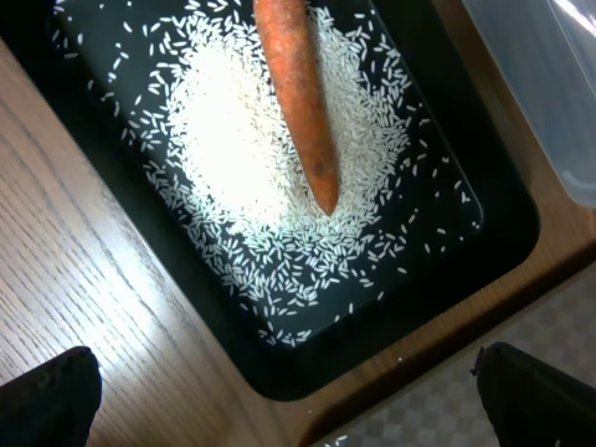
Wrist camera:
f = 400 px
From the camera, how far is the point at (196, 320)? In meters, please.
0.257m.
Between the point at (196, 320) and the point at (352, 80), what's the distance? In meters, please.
0.177m.
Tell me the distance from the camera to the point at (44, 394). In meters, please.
0.073m.
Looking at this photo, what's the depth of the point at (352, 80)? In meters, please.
0.238m.
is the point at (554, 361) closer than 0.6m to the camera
Yes.
